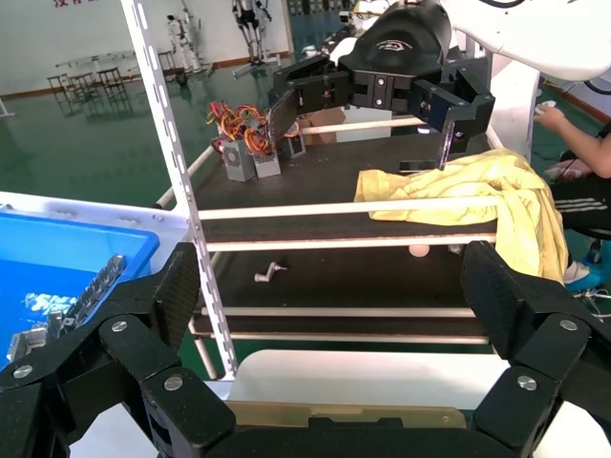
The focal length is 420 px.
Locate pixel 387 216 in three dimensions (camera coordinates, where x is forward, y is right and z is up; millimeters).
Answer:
(1153, 226, 36)

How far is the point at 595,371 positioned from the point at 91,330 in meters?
0.125

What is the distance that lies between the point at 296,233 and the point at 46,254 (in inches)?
27.36

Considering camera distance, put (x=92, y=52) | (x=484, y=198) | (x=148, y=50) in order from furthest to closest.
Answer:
(x=92, y=52) > (x=484, y=198) > (x=148, y=50)

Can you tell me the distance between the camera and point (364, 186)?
1.257 metres

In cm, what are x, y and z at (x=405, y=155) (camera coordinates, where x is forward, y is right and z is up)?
(149.4, 35.8, 26.6)

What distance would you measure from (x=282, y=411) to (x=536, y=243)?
738 millimetres

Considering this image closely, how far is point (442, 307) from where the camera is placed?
4.463 ft

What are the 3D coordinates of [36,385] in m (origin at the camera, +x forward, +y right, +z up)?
(0.087, -0.057, -0.033)

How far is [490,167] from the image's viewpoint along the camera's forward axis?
1095mm

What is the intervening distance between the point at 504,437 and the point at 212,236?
3.951ft

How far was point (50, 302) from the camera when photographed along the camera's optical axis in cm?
50.8

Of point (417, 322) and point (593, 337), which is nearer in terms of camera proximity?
point (593, 337)

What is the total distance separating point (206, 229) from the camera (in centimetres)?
125.4

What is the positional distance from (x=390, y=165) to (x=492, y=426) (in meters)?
1.403

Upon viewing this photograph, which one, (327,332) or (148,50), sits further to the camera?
(327,332)

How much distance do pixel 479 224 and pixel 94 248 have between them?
2.969 ft

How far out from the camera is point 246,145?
4.807 ft

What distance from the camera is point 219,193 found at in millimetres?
1405

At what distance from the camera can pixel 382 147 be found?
1.586 meters

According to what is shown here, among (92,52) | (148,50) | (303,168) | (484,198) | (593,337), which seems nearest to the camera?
(593,337)

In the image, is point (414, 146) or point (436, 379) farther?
point (414, 146)

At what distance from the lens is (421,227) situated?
1.128 metres
